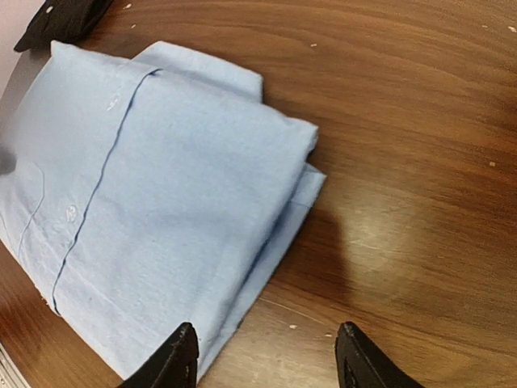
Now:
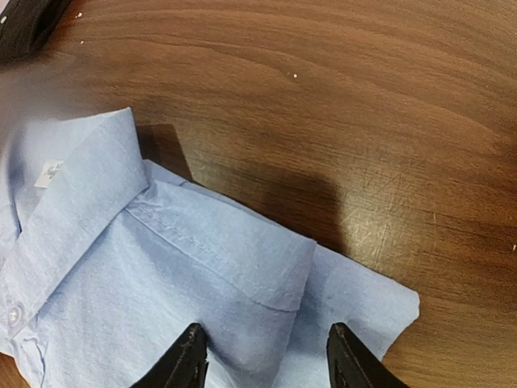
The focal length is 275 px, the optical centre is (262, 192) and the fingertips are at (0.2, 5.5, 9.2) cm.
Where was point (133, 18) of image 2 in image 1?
[181, 7]
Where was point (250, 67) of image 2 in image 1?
[280, 40]
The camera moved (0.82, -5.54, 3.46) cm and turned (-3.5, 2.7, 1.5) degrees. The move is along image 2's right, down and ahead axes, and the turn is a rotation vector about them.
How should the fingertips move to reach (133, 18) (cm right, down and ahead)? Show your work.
Same point in image 1: (181, 7)
Lens distortion: too large to triangulate
Estimated depth: about 17.6 cm
Right of the camera: about -10.6 cm
Down from the camera: about -14.3 cm
From the fingertips = (right, down, depth) - fingertips = (-10.6, -14.3, 17.6) - (0.2, 5.5, 9.2) = (-10.8, -19.8, 8.4) cm
Between the fingers? no
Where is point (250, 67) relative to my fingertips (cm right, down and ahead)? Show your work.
Same point in image 1: (280, 40)
Lens distortion: too large to triangulate
Estimated depth: about 14.2 cm
Right of the camera: about -0.7 cm
Down from the camera: about -7.0 cm
From the fingertips = (right, down, depth) - fingertips = (-0.7, -7.0, 14.2) - (0.2, 5.5, 9.2) = (-0.9, -12.5, 5.0) cm
Between the fingers? no
